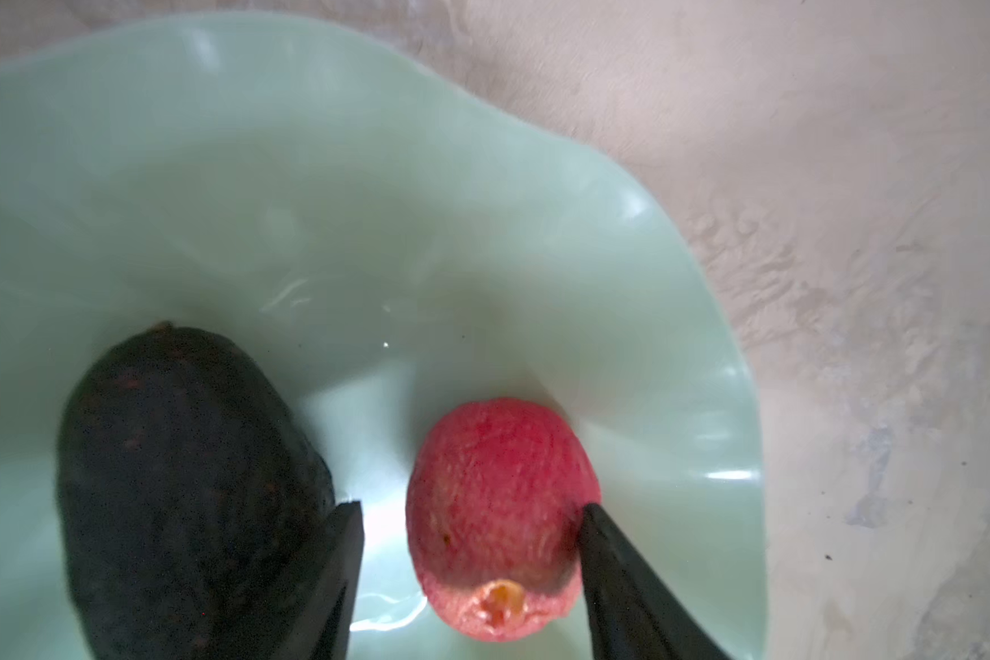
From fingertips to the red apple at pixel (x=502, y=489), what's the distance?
1.7 centimeters.
